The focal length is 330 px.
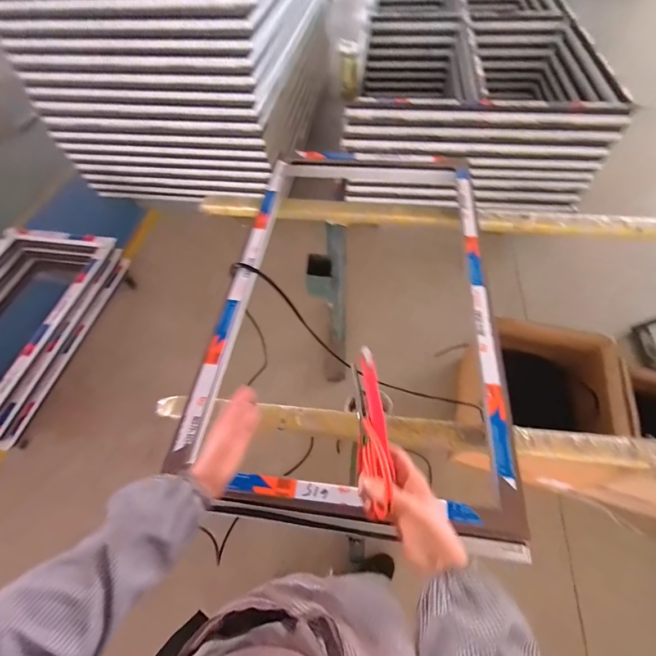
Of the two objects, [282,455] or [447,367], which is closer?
[282,455]

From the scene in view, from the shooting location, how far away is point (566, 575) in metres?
1.303

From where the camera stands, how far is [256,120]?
187.5 cm

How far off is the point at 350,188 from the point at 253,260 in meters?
1.574

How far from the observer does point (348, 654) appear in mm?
387

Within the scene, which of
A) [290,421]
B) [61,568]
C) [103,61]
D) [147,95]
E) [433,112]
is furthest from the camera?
[433,112]

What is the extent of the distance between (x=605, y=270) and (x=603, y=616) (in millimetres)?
1698

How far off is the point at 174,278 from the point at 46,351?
748 millimetres

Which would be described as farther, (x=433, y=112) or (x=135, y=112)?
(x=433, y=112)

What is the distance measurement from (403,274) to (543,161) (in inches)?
37.83

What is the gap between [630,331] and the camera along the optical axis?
5.785 feet

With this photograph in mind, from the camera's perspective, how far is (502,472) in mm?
513

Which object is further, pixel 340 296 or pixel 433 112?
pixel 433 112

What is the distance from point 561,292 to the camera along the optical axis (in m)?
2.000

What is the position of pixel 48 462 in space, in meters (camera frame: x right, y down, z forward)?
(-1.282, 0.615, 1.505)

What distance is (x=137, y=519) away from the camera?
0.357 meters

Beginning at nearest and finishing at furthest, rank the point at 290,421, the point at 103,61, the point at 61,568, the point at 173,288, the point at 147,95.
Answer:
1. the point at 61,568
2. the point at 290,421
3. the point at 103,61
4. the point at 147,95
5. the point at 173,288

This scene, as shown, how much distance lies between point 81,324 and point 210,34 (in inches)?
59.74

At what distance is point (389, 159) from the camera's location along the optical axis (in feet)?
3.393

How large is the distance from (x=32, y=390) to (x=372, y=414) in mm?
1725

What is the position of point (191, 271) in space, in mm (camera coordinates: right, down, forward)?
(-851, -353, 2050)

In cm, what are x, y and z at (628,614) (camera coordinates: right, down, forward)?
(131.4, 125.3, 143.9)

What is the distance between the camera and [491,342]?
630 mm
